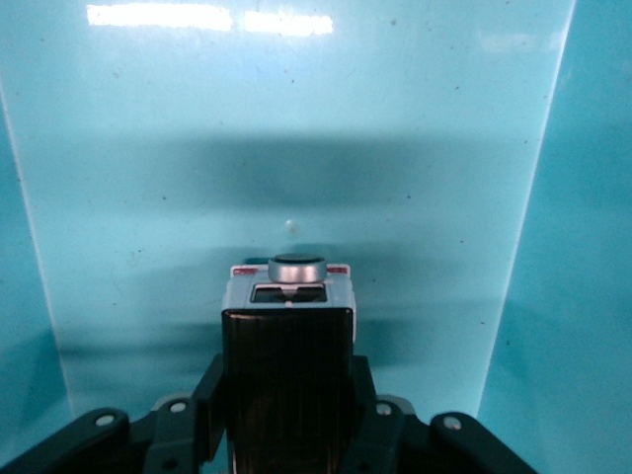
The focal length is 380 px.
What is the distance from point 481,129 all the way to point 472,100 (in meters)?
0.013

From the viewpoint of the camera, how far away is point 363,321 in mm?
188

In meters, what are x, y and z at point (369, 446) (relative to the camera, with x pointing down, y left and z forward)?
(0.051, -0.013, 0.094)

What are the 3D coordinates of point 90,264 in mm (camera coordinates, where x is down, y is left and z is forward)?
(11, 99, 164)

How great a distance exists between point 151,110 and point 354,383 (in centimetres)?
12.6

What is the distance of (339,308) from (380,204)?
0.062 m

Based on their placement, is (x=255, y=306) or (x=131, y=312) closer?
(x=255, y=306)

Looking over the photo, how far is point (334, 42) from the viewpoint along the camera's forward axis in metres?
0.144

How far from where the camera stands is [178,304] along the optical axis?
0.175m

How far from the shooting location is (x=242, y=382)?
0.413ft

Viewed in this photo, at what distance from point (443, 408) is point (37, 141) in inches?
9.16

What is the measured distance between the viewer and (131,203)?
157 millimetres

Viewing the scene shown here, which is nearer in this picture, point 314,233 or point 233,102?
point 233,102

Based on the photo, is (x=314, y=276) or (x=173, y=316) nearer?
(x=314, y=276)

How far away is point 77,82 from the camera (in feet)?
0.459

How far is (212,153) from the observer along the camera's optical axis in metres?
0.154

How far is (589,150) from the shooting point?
14.4 centimetres

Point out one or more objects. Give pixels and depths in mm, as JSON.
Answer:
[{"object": "round grey knob", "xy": [297, 268], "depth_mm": 135}]
